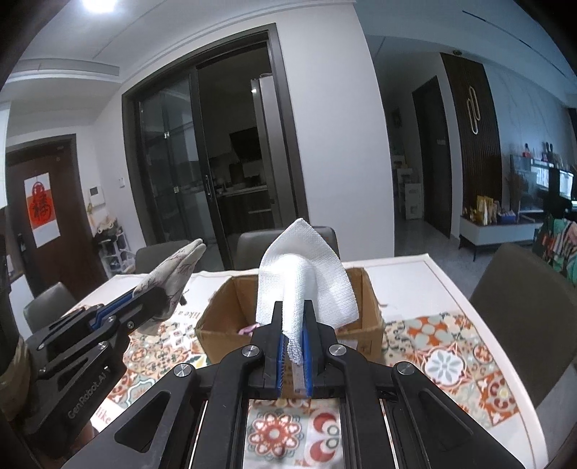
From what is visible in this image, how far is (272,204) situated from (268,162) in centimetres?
33.7

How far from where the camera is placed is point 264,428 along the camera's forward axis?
0.240m

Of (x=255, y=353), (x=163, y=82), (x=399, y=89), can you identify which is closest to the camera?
(x=255, y=353)

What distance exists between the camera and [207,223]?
1766 mm

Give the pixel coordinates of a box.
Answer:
[249, 329]

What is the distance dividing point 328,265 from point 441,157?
3070 millimetres

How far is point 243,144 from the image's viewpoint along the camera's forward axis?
3.346 meters

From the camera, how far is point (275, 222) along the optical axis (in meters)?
1.820

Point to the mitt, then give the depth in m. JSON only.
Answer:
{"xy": [173, 271], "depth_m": 0.145}

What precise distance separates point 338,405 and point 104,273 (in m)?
2.556

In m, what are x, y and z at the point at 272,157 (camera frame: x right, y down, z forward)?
(-0.147, -0.679, 1.564)

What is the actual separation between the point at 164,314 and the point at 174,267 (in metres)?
0.035

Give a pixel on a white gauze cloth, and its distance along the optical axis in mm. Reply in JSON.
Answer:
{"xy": [307, 278], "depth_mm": 128}

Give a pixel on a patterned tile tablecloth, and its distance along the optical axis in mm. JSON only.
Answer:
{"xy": [451, 361], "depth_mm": 271}

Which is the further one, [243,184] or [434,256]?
[243,184]

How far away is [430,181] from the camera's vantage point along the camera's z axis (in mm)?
2703

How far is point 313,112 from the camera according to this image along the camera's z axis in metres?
1.210

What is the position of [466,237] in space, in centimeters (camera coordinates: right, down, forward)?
(186.5, -12.3, 183.8)

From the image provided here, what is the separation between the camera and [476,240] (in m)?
1.640

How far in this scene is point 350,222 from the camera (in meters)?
1.452
